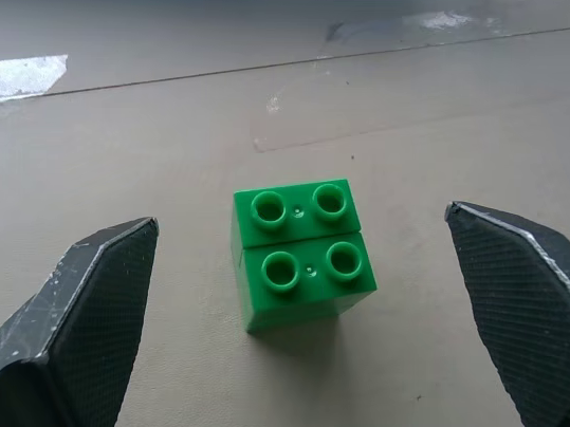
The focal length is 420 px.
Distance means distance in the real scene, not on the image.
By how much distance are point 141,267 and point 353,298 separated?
51 mm

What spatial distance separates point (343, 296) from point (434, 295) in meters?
0.048

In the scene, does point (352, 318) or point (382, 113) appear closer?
point (352, 318)

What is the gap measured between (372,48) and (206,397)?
0.157 m

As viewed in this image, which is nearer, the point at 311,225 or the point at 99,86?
the point at 311,225

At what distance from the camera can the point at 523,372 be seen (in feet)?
0.248

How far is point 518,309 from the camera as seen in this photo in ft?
0.252

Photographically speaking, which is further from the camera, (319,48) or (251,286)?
(319,48)

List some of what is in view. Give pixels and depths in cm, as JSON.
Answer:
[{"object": "green cube", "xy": [300, 255], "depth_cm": 10.4}]

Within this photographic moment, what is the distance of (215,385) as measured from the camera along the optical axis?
0.386 feet

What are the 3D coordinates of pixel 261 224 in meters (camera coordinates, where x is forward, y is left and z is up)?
(0.105, 0.006, -0.003)

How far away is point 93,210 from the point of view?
13.5 cm

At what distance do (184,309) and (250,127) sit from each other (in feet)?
0.238

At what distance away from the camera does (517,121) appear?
17.8 cm

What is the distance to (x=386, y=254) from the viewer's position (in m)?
0.141

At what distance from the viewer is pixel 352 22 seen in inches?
7.58

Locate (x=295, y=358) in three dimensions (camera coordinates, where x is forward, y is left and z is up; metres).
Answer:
(0.124, -0.003, -0.043)

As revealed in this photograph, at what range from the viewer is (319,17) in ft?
0.627
